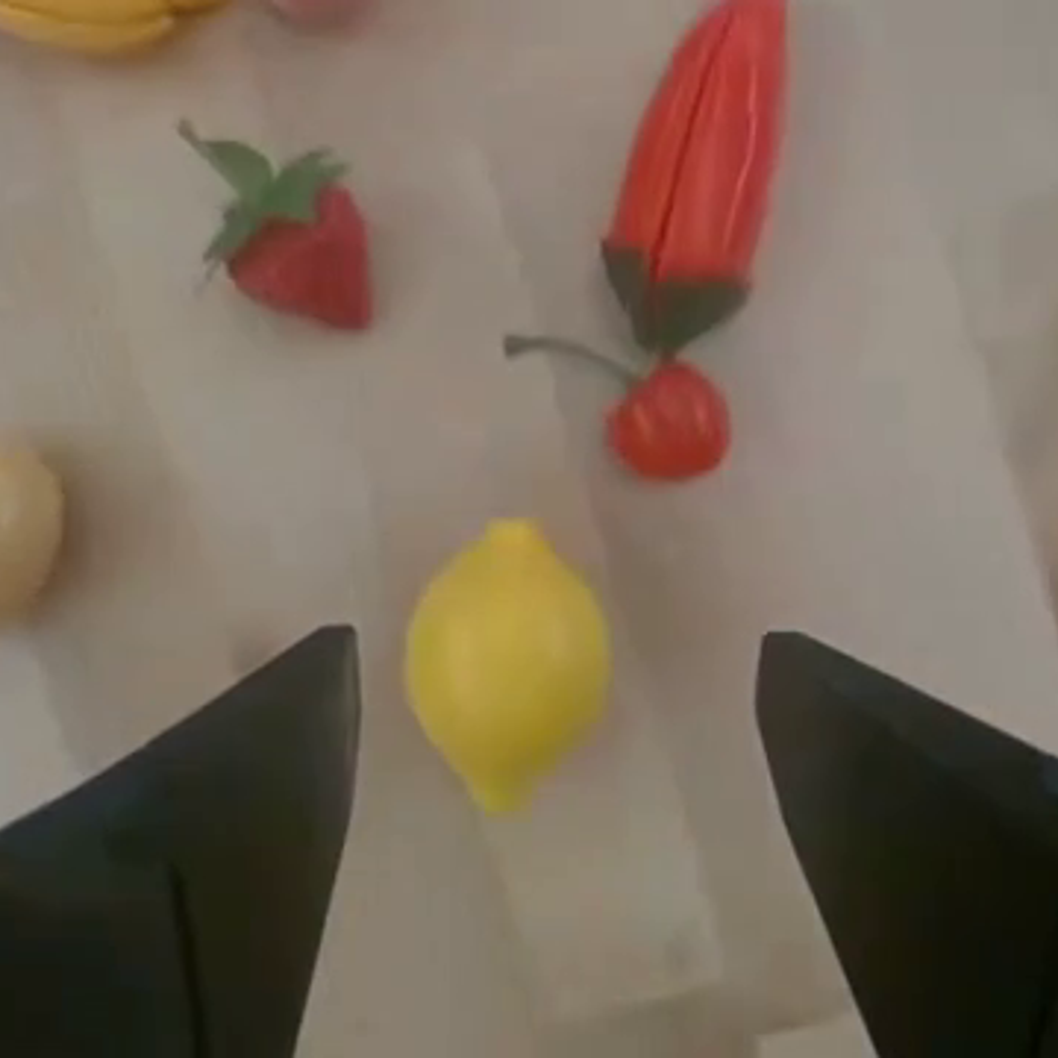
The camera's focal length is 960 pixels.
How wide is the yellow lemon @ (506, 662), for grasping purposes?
4.5 cm
